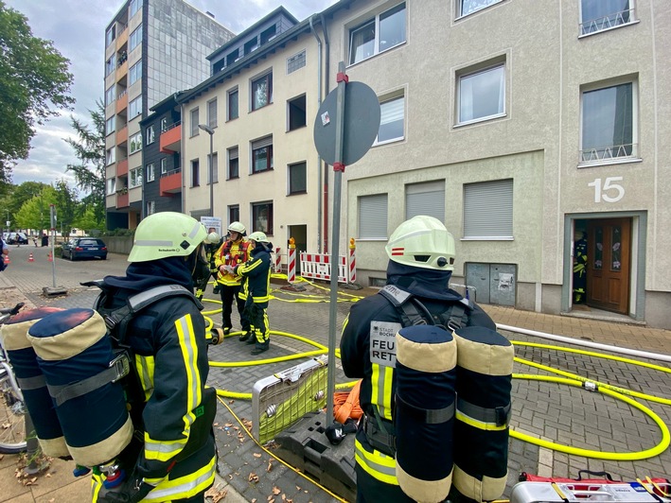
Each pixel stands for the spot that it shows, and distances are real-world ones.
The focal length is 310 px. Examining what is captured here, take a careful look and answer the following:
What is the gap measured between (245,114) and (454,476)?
1787 centimetres

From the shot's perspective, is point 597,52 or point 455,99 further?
point 455,99

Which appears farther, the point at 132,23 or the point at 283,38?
the point at 132,23

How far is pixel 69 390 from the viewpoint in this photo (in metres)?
1.13

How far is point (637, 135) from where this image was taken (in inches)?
283

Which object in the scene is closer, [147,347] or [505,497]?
[147,347]

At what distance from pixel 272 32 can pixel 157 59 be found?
47.2 ft

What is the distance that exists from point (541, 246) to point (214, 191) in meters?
16.4

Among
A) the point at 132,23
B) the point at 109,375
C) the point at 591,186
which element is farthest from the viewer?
the point at 132,23

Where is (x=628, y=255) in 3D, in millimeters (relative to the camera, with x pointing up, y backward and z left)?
(-107, -7620, -7173)

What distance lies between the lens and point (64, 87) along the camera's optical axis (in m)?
17.3

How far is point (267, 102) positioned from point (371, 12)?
6.37 m

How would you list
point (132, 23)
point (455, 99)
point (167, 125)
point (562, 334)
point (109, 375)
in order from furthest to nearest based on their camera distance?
1. point (132, 23)
2. point (167, 125)
3. point (455, 99)
4. point (562, 334)
5. point (109, 375)

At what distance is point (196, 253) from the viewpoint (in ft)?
6.06

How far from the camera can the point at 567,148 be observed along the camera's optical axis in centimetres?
784

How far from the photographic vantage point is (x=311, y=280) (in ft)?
41.7

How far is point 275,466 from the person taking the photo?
2541 mm

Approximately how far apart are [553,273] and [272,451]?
8.14 metres

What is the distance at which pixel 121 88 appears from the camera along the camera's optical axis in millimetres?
29436

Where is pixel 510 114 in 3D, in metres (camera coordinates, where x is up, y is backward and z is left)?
(3.78, -8.63, -4.84)

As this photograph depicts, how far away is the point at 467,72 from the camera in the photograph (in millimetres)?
9615

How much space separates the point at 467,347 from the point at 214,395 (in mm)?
1288

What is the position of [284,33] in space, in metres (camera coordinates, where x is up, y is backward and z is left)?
(9.62, -13.77, 2.26)
